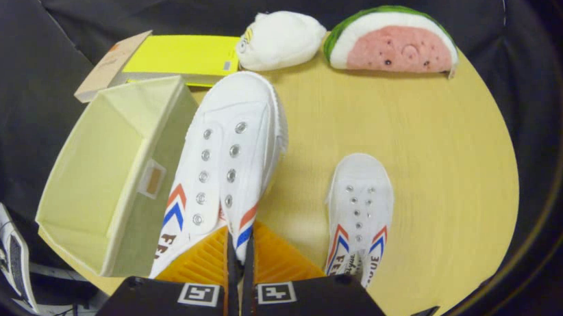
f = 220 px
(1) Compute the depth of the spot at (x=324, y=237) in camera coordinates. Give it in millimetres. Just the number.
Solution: 215
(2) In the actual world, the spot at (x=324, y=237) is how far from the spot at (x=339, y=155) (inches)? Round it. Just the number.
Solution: 4
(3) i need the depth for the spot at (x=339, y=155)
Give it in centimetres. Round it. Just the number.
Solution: 27
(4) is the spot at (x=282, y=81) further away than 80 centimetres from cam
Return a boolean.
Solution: False
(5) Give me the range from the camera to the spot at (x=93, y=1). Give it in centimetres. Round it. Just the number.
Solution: 34
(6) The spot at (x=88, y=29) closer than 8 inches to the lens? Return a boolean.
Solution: False
